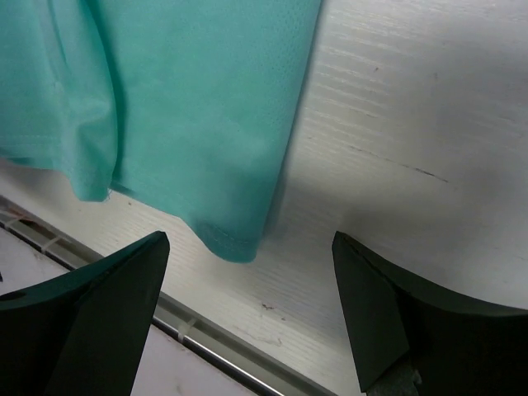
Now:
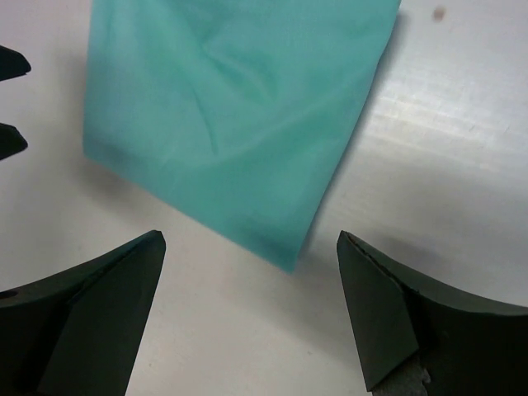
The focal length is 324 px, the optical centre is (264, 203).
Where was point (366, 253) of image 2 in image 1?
on the gripper
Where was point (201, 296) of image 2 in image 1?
out of view
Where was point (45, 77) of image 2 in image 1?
out of view
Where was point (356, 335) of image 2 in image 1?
on the gripper
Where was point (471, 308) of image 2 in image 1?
on the gripper
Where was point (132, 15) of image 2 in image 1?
out of view
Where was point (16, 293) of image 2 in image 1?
on the gripper
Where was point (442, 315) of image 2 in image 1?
on the gripper
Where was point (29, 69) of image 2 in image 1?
out of view
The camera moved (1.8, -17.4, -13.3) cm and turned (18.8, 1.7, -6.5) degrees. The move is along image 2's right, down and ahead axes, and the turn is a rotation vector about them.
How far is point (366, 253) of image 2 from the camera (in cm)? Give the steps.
In image 1: it moves with the camera, so can't triangulate
Depth ≈ 11.3 cm
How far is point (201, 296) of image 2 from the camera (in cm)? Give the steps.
In image 1: out of view, so can't triangulate
Depth ≈ 27.8 cm
